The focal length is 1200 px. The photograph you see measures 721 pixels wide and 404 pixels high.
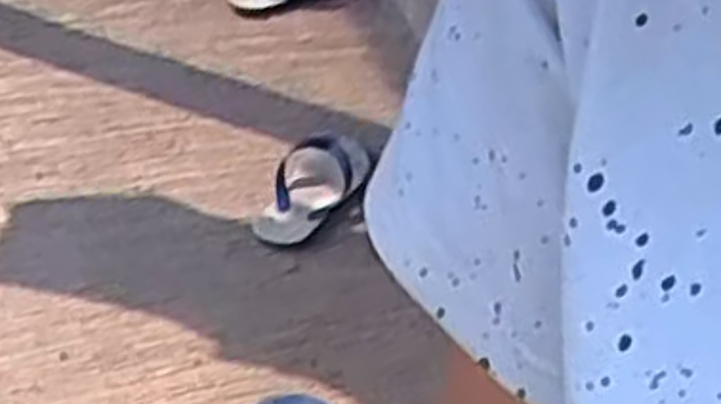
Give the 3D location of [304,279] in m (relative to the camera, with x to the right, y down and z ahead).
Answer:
(-0.071, 0.098, 1.526)

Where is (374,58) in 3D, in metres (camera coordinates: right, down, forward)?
(0.023, -0.231, 1.960)

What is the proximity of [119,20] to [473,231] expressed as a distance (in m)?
1.854

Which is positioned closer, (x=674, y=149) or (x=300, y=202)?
(x=674, y=149)

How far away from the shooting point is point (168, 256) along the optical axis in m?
1.581

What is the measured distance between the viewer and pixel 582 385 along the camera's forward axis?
0.271m

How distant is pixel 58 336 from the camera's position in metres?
1.448

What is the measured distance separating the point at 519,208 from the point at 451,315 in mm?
53

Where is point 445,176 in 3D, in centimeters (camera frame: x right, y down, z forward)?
(2.5, -0.7, 34.9)

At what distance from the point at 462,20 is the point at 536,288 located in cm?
7.6

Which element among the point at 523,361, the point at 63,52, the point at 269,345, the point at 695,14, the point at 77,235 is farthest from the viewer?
the point at 63,52

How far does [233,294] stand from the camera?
151.2cm

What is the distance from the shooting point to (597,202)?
25.3 cm

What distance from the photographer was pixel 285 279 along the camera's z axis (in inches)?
60.08

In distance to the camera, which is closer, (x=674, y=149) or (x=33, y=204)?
(x=674, y=149)

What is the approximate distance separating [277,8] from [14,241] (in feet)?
2.337

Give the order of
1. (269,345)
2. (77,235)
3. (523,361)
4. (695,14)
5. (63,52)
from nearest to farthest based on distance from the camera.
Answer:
(695,14)
(523,361)
(269,345)
(77,235)
(63,52)

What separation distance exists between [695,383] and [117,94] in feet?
5.494

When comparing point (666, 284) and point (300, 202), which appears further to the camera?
point (300, 202)

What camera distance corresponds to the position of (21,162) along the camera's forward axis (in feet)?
5.702

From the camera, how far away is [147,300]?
151.2cm

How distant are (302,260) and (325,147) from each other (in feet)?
0.736

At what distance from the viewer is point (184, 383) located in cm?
139.0
